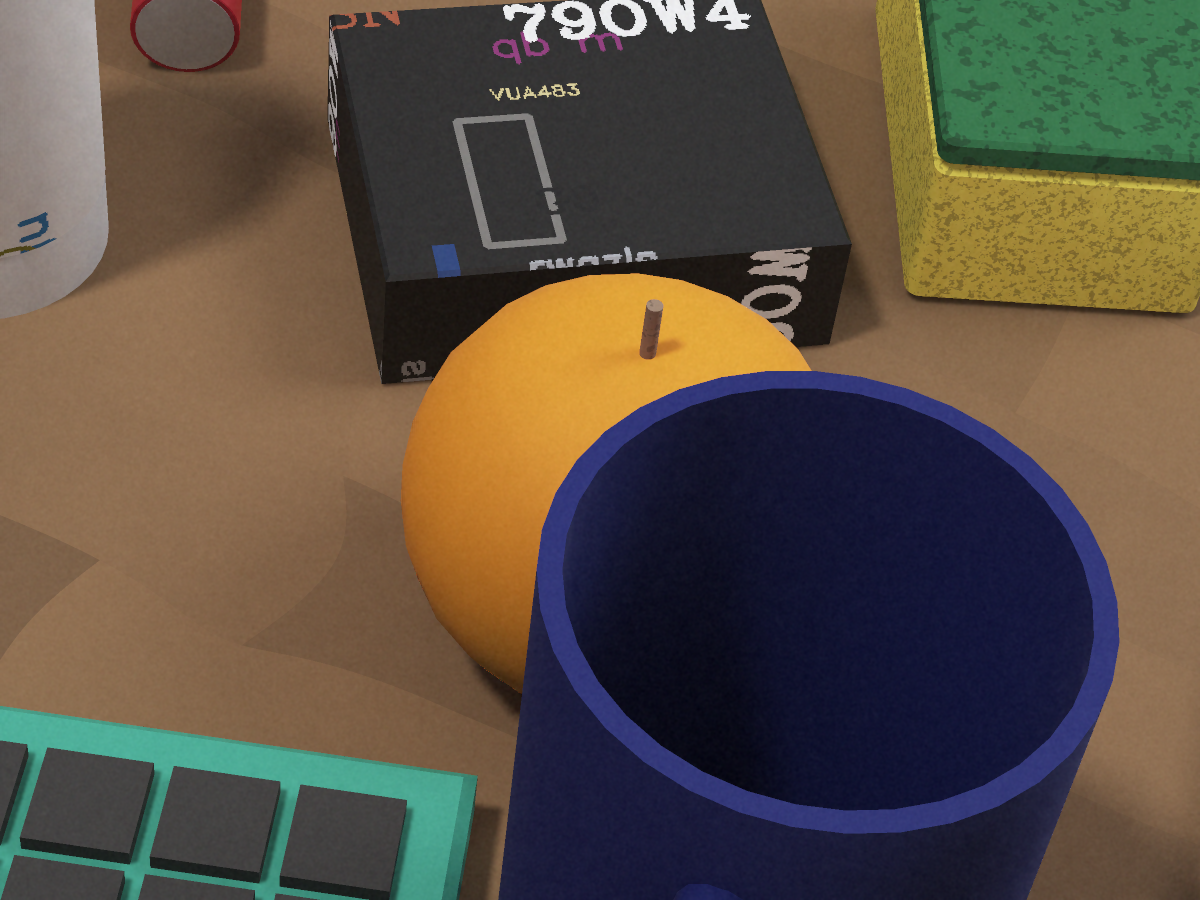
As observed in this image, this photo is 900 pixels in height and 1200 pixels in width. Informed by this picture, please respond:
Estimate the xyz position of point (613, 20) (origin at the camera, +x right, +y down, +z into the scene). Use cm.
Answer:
(0.3, -8.1, 50.3)

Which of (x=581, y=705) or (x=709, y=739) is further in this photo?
(x=709, y=739)

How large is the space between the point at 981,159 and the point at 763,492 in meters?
0.144

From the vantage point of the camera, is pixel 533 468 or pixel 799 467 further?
pixel 533 468

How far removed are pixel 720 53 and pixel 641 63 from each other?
1.6 cm

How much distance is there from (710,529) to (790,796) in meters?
0.064

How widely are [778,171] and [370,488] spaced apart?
9.4 cm

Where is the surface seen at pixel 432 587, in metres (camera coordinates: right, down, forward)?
(-0.025, 0.021, 0.407)

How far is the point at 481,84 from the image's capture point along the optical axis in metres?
0.488

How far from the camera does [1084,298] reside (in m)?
0.499

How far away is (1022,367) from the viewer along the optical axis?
491mm

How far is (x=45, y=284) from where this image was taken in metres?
0.475

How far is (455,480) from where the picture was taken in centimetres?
39.6

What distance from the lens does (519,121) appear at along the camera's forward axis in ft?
1.582

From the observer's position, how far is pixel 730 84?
1.621ft

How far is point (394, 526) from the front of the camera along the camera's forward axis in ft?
1.486

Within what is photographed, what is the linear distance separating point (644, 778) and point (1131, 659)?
174 millimetres

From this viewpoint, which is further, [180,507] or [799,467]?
[180,507]

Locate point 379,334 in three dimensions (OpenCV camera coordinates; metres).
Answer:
(-0.039, -0.020, 0.469)

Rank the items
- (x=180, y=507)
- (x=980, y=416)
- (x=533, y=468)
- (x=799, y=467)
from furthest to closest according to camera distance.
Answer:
(x=980, y=416), (x=180, y=507), (x=533, y=468), (x=799, y=467)

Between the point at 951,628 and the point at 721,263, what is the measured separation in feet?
0.421

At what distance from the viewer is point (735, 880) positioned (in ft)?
0.988

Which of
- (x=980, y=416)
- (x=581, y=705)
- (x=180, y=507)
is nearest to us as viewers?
(x=581, y=705)
